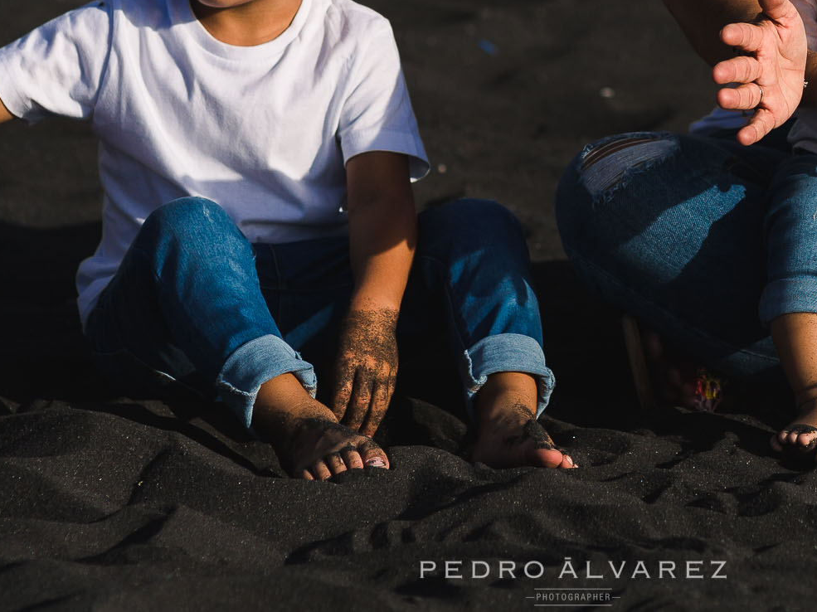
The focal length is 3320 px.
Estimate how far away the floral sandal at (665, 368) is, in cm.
523.8
